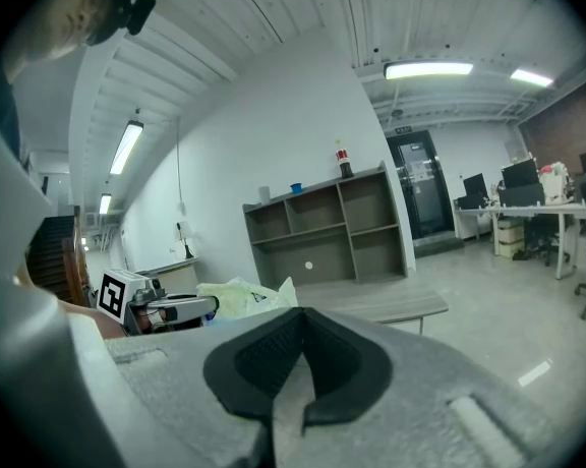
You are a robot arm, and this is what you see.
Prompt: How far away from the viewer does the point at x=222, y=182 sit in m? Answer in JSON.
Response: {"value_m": 1.22}

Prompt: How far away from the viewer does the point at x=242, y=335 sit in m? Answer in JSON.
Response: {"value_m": 0.07}

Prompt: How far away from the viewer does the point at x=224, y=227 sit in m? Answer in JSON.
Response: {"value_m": 1.25}

